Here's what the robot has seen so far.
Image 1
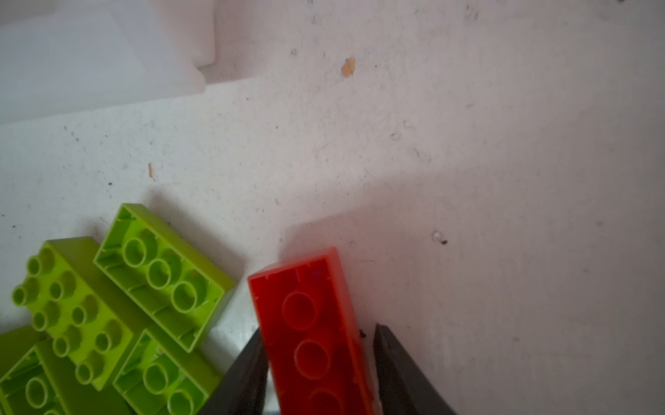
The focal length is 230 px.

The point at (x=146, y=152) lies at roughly twelve centimetres from the camera.
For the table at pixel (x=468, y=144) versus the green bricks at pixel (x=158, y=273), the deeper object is the green bricks.
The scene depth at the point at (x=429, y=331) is nine centimetres.
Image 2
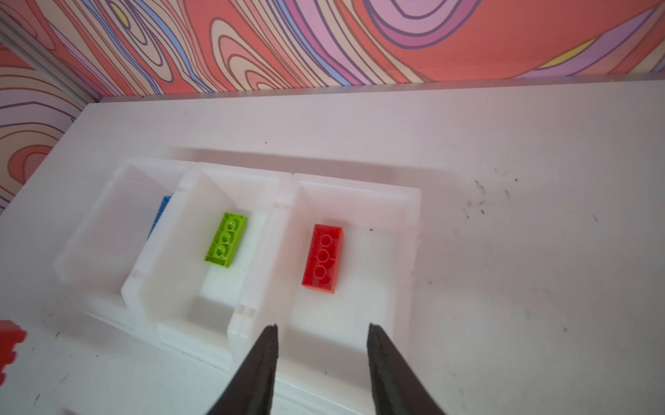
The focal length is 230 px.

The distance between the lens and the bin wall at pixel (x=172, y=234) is twenty-four centimetres.
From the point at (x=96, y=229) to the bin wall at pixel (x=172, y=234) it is twelve centimetres.
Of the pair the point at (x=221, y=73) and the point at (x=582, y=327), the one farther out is the point at (x=221, y=73).
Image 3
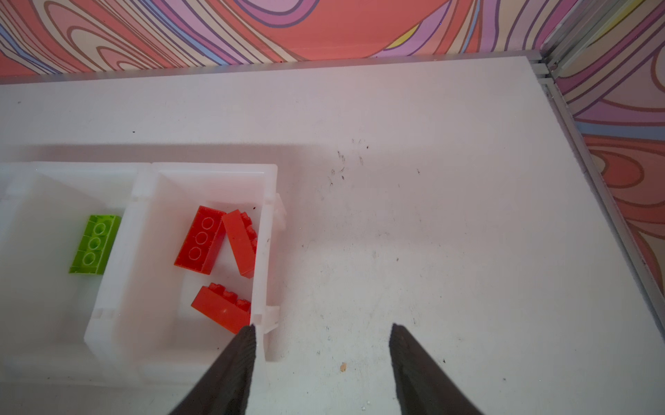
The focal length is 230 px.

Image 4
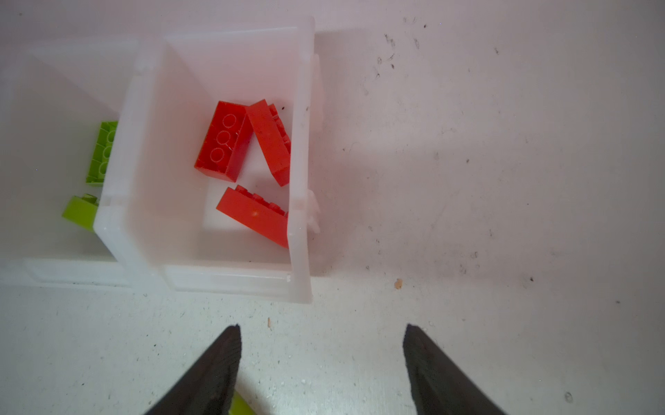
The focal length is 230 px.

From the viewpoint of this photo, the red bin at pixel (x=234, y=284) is sixteen centimetres away.
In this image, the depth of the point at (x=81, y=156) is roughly twenty-two centimetres.
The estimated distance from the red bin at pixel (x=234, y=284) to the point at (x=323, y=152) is thirteen centimetres.
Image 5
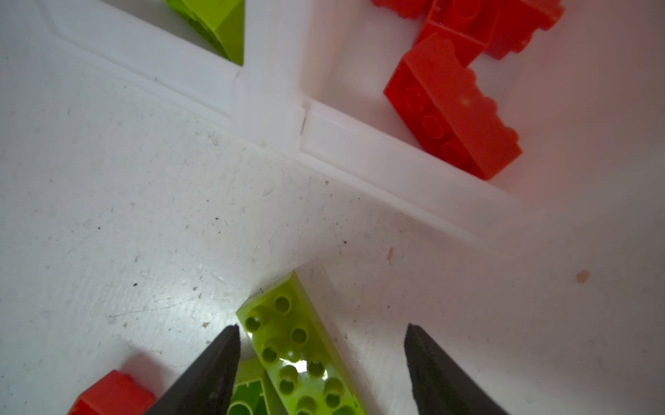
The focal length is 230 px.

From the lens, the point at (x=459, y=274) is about thirteen centimetres away.
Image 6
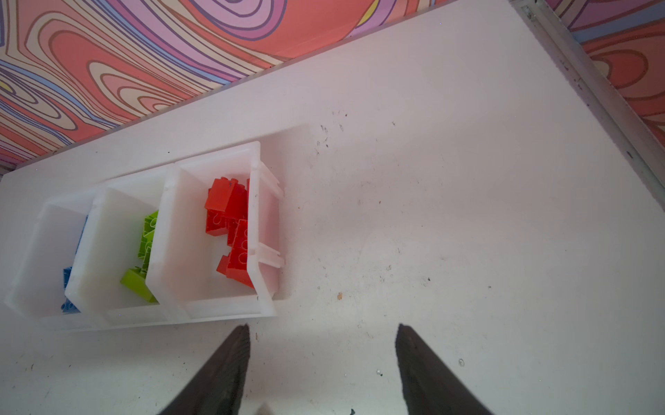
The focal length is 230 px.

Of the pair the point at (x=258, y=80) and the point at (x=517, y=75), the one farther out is the point at (x=258, y=80).
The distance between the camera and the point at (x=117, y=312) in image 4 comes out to twenty-one centimetres.
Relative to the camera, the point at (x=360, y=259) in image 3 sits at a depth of twenty-six centimetres.
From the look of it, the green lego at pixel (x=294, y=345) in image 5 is eleven centimetres from the camera.
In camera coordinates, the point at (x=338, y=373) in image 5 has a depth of twelve centimetres.
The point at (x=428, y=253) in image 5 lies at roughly thirteen centimetres from the camera.
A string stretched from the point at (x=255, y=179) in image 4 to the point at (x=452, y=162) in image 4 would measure eighteen centimetres.
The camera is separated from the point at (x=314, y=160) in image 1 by ten centimetres.
